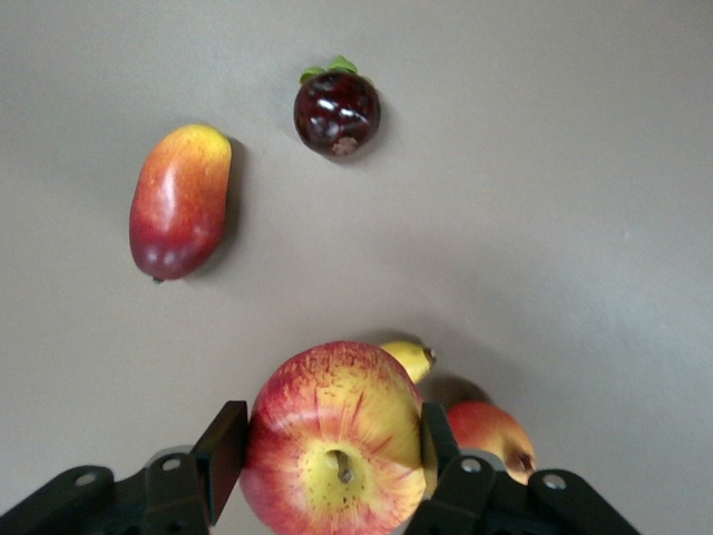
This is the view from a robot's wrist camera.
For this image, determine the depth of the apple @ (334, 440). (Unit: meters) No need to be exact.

Roughly 0.14 meters from the viewpoint.

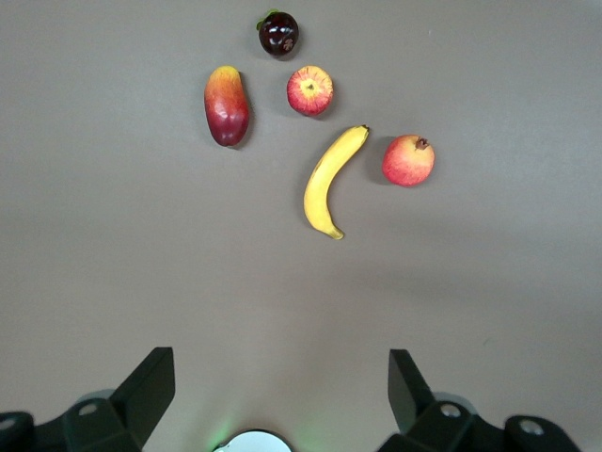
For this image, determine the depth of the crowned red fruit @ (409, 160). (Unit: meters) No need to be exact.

Roughly 0.54 meters from the viewpoint.

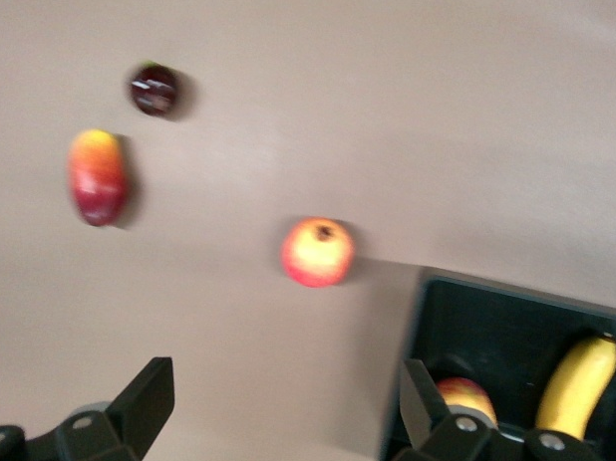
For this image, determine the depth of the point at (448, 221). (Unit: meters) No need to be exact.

Roughly 0.44 meters from the viewpoint.

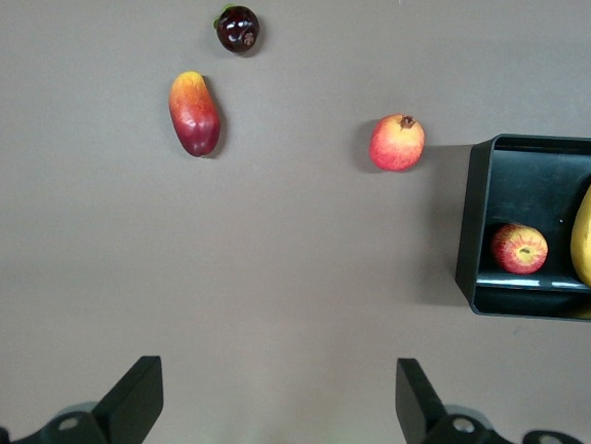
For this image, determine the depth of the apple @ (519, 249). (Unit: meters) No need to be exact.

Roughly 0.55 meters from the viewpoint.

